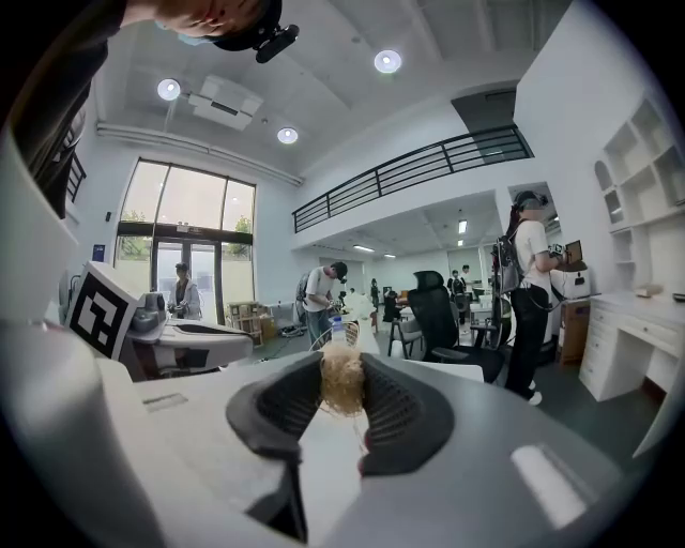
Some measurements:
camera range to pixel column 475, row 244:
15.1 feet.
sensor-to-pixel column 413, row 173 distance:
9.2 feet.
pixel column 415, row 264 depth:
18.4 feet.
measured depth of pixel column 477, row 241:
14.8 feet.
